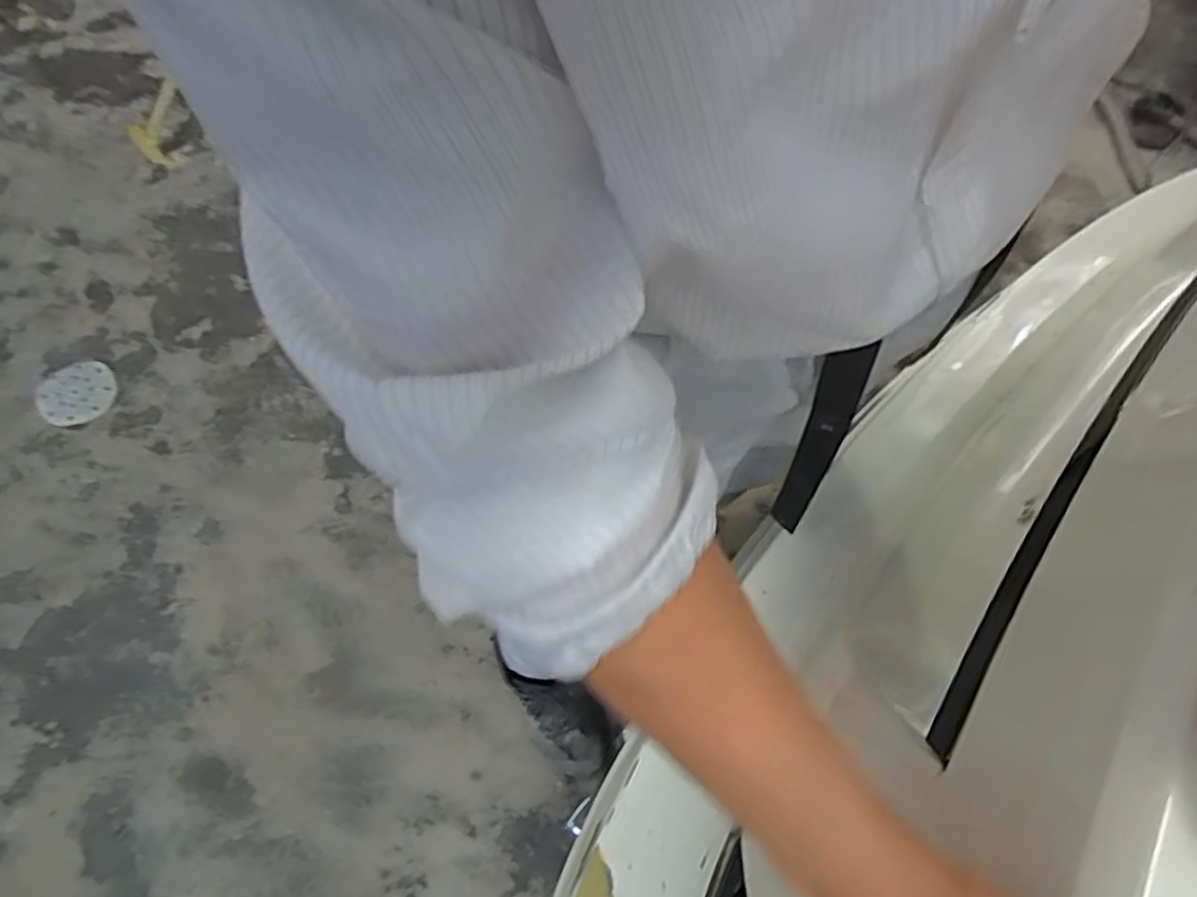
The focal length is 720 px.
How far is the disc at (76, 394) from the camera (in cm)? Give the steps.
Edges: (33, 394), (117, 394)
Actual size ≈ 16.2 cm
Size in the image = 117 − 33 = 84 px
Distance = focal length × actual size ÷ size in the image = 720 × 16.2 ÷ 84 = 138.9 cm
